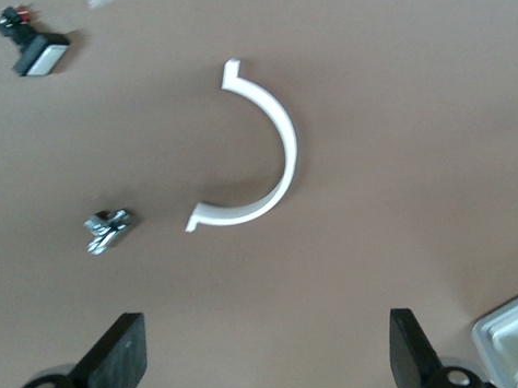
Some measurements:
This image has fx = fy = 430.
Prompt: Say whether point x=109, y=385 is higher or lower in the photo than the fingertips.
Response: Point x=109, y=385 is lower in the photo.

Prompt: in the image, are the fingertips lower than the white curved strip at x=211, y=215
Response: Yep.

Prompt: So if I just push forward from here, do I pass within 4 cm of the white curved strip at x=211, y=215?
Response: Nope

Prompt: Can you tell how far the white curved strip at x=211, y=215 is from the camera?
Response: Estimated at 46.7 cm.

